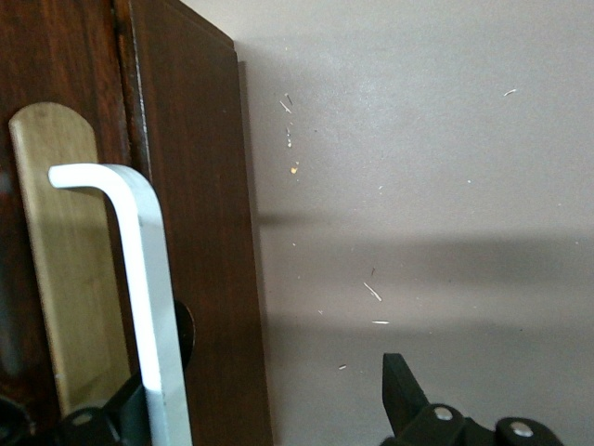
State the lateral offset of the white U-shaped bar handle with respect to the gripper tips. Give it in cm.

Estimate: 4.2 cm to the left.

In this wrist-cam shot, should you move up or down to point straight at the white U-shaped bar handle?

Should be up.

